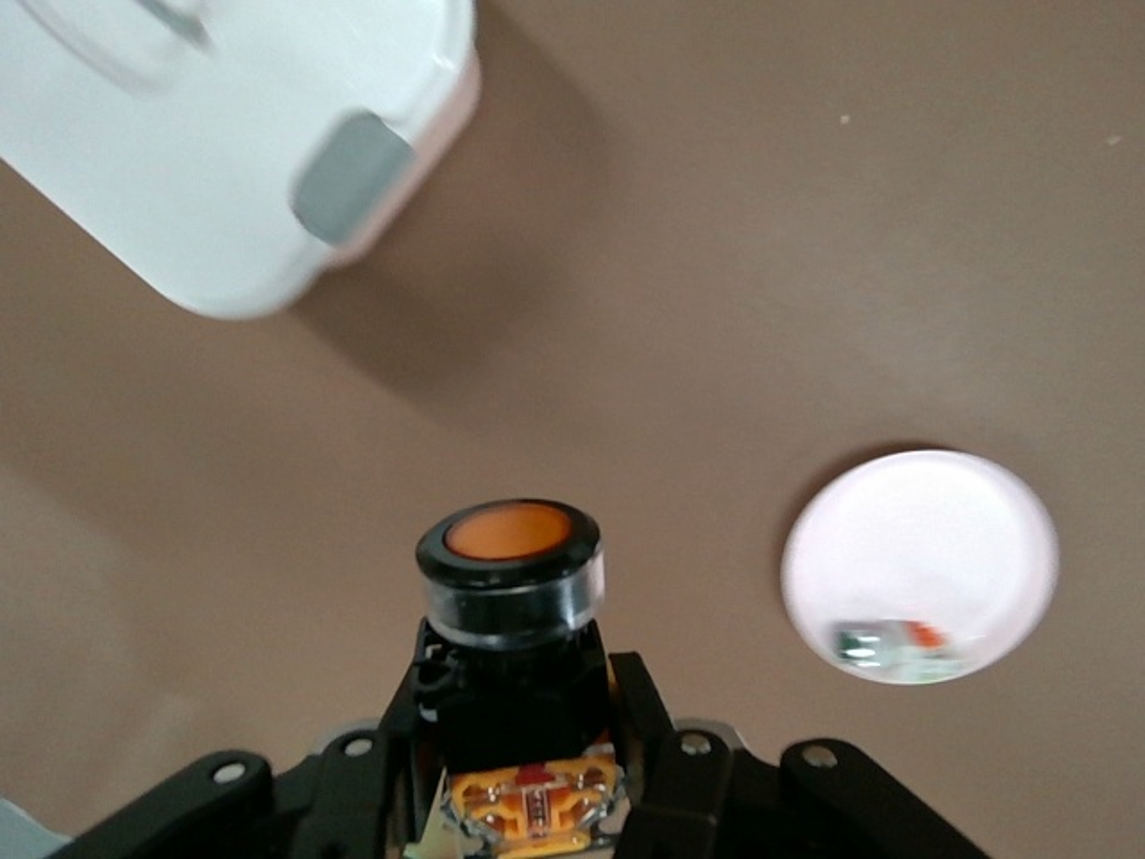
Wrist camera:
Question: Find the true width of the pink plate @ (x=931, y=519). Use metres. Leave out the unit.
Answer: 0.203

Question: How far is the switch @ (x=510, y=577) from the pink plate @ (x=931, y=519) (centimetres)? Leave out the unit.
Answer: 47.4

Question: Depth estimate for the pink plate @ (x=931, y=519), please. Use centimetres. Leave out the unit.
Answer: 50.4

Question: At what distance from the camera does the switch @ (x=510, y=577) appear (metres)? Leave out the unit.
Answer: 0.117

